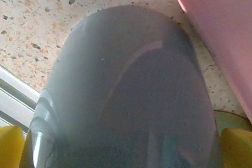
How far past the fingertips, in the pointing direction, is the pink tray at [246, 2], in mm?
About 41 mm along the axis.
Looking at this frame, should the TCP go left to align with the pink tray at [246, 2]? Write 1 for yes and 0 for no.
0
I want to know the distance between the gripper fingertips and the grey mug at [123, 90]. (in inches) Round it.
It measures 1 in.
